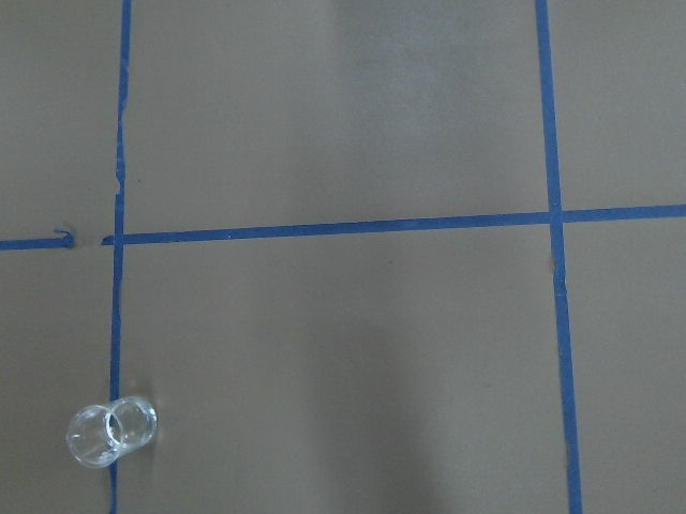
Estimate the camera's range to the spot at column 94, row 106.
~19.5 in
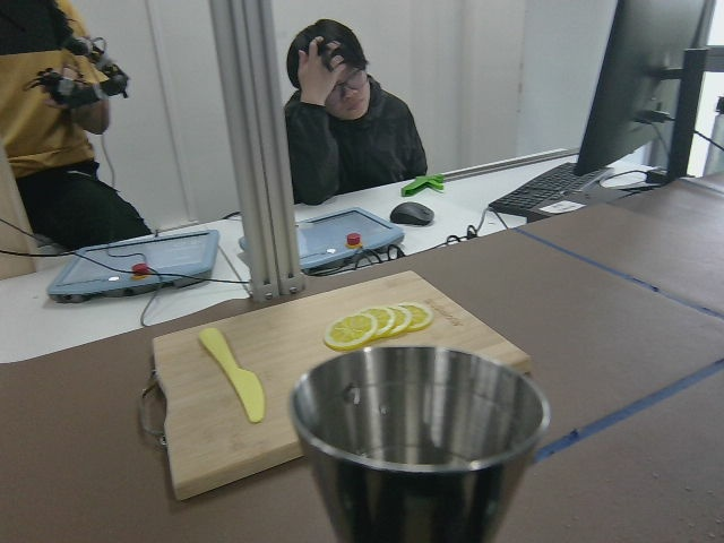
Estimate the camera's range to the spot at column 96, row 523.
~15.1 in
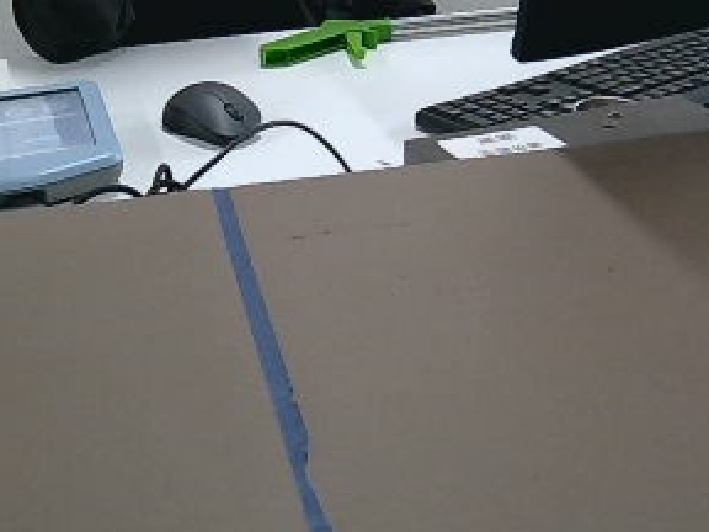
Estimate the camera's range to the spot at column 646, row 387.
~18.6 in
